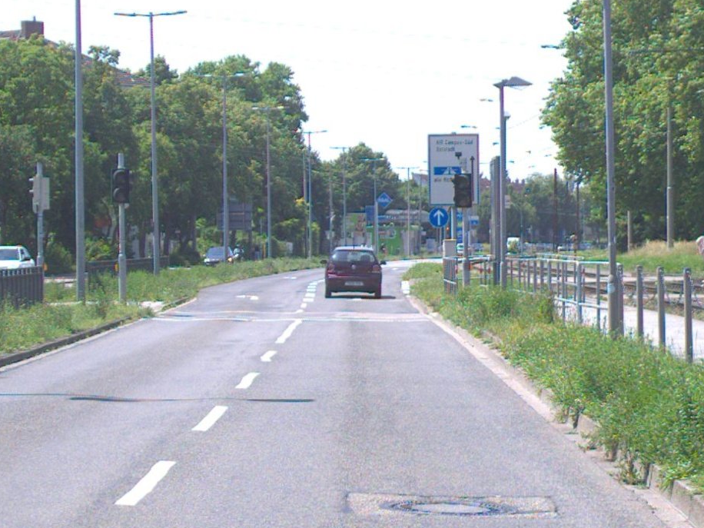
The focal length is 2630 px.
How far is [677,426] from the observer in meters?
16.4

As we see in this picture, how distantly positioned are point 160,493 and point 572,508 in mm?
2587

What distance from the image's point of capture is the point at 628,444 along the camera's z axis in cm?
1864

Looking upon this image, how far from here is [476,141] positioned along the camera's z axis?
77232 millimetres

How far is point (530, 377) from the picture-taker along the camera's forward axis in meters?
30.6

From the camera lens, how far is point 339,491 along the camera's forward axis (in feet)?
54.7

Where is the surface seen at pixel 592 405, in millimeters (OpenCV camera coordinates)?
(2068, 1209, 22621)

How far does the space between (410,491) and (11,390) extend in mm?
11756

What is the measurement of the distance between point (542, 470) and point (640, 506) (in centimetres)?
261

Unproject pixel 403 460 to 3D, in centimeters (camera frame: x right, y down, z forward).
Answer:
(37, 144, 1939)

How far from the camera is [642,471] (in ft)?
54.8

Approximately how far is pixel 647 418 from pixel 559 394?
752cm

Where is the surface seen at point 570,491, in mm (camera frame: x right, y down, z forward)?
(1406, 1454, 16916)

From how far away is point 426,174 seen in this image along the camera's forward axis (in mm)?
77320

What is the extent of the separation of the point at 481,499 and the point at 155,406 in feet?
31.1

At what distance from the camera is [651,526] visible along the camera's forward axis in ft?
48.9

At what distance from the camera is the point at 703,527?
14824mm
